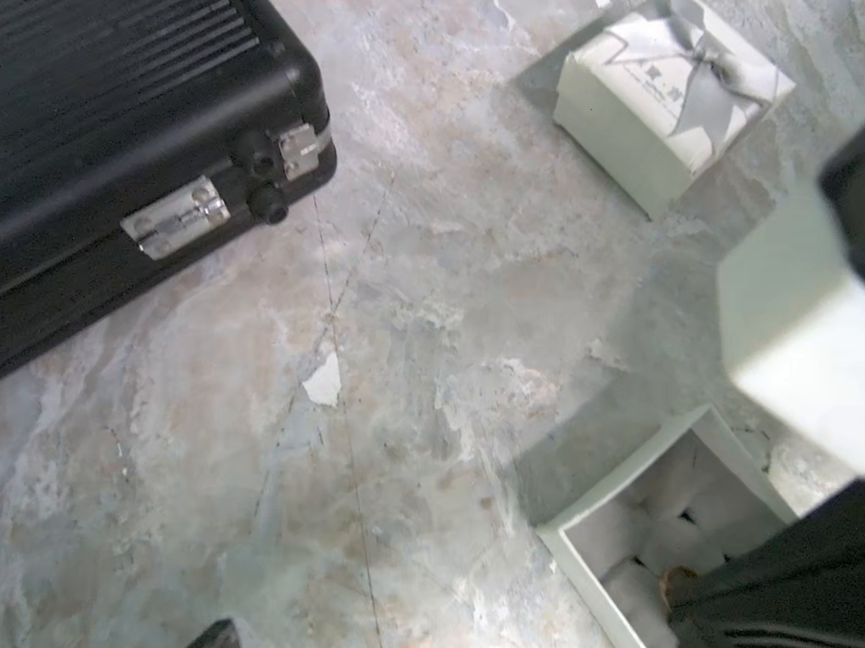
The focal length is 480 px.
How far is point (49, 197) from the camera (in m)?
0.147
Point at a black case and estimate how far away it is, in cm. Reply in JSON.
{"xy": [24, 78], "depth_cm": 15.6}
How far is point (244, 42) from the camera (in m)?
0.167
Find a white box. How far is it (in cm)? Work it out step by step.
Pixel: (666, 85)
Opposite edges: (605, 30), (724, 152)
Span in the image = √((724 - 605)² + (152 - 30)²) = 170 px
Physical span ≈ 7.2 cm
Distance from the camera = focal length · physical span / span in the image = 480 · 7.2 / 170 = 20.3 cm
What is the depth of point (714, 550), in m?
0.170
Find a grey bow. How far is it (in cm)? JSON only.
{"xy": [676, 34], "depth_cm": 21.1}
